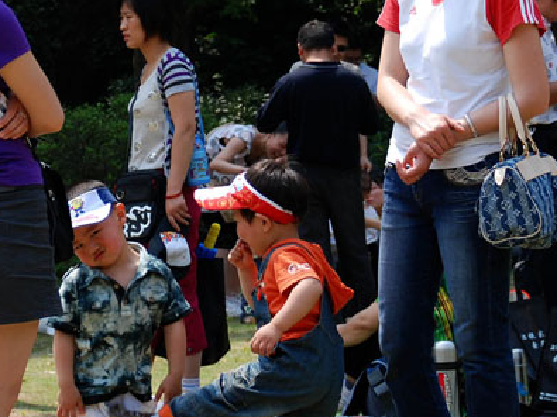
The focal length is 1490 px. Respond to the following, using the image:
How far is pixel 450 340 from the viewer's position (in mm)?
7222

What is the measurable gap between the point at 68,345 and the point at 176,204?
7.08 ft

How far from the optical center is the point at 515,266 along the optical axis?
8.59m

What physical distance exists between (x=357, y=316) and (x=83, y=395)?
263 cm

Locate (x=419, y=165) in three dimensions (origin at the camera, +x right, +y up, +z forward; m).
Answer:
(0.44, 0.13, 4.67)

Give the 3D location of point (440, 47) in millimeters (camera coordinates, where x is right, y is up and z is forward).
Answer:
(513, 510, 4726)

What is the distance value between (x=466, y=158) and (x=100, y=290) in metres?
1.31

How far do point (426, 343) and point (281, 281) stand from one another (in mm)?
522

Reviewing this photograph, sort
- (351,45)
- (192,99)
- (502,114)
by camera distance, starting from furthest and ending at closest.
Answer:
(351,45), (192,99), (502,114)

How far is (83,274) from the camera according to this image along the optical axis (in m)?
5.05

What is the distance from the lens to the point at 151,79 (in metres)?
7.10

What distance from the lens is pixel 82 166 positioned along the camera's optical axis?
1455cm

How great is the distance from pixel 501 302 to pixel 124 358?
1.27 metres

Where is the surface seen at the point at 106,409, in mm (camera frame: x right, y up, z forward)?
(-573, -670, 4950)

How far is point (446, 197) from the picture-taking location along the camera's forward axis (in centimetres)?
475

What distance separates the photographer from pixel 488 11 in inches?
183

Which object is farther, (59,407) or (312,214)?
(312,214)

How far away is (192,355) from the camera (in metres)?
7.24

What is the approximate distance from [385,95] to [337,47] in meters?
4.88

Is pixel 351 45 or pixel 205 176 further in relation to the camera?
pixel 351 45

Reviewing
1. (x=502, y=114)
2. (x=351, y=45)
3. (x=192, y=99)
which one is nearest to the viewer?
(x=502, y=114)

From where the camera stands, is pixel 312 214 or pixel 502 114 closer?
pixel 502 114

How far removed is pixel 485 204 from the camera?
14.8ft
